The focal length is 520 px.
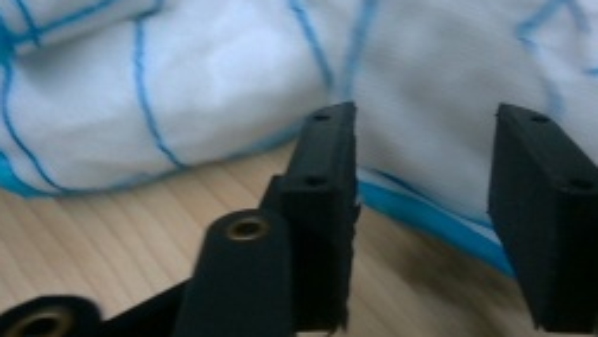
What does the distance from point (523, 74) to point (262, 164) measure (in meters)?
0.076

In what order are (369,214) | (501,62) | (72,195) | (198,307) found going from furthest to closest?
(72,195) > (369,214) > (501,62) > (198,307)

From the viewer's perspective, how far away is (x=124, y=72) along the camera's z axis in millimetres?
144

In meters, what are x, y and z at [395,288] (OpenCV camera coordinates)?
(0.024, 0.029, 0.128)

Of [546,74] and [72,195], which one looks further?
[72,195]

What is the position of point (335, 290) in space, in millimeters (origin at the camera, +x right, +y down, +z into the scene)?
(6, 17, 75)

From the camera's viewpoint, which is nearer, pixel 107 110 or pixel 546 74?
pixel 546 74

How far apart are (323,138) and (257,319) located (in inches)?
1.43

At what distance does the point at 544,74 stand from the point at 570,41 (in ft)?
0.102

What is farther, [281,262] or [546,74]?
[546,74]

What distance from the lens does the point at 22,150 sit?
0.149 meters

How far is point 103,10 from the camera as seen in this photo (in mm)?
146

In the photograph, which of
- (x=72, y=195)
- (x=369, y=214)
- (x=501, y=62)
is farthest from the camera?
(x=72, y=195)

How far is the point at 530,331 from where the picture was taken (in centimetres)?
11.6

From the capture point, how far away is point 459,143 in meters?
0.116

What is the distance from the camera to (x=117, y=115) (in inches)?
5.65

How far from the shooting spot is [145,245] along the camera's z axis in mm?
149

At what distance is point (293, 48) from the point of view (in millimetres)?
134

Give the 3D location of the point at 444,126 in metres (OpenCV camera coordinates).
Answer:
(0.034, -0.010, 0.117)

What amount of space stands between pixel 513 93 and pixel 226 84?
0.074 meters

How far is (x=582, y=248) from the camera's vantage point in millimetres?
66

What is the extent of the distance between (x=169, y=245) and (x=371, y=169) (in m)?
0.059
